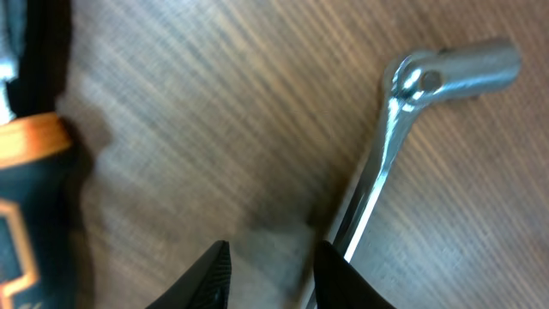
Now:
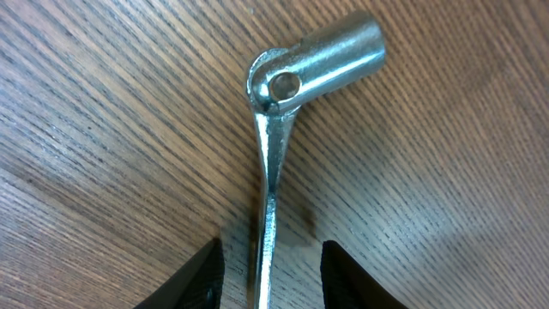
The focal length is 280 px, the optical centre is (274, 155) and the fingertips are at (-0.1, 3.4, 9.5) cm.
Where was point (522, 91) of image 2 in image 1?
out of view
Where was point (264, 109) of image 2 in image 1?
[404, 98]
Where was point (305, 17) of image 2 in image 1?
[437, 28]
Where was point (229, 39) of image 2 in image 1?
[372, 45]
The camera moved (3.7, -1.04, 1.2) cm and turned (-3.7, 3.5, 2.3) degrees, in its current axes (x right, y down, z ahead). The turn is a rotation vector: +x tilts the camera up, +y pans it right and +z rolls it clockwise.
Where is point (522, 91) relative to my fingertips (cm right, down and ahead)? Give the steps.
Match in image 1: out of view, so can't triangulate
Estimated depth: about 9.6 cm
Right of the camera = (x - centre x) * depth / focal length = (522 - 274) * 9.6 / 280 = 8.5 cm
Down from the camera = (y - centre y) * depth / focal length = (91 - 155) * 9.6 / 280 = -2.2 cm
From the fingertips = (right, down, depth) - fingertips = (8.5, -2.2, 9.6) - (-0.1, 3.4, 9.5) = (8.6, -5.6, 0.1) cm
Between the fingers? no
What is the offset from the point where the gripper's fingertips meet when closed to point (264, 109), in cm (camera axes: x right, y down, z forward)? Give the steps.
Match in image 1: (404, 98)
Lens distortion: small
Corrected for the turn = (404, 98) rotated by (3.7, -3.5, -2.3) degrees = (383, 76)
Parallax in x = 383 - 264 = 119 px
Pixels from centre = 383 - 274 = 109 px
Depth = (focal length * move right - pixels from centre * move ahead) / parallax = (280 * 3.7 - 109 * 1.2) / 119 = (1036 - 130.8) / 119 = 905.2 / 119 = 7.6 cm
Right of the camera = (x - centre x) * depth / focal length = (264 - 274) * 7.6 / 280 = -0.3 cm
Down from the camera = (y - centre y) * depth / focal length = (109 - 155) * 7.6 / 280 = -1.2 cm
From the fingertips = (right, down, depth) - fingertips = (-0.3, -1.2, 7.6) - (-0.1, 3.4, 9.5) = (-0.2, -4.6, -1.9) cm
Between the fingers? no
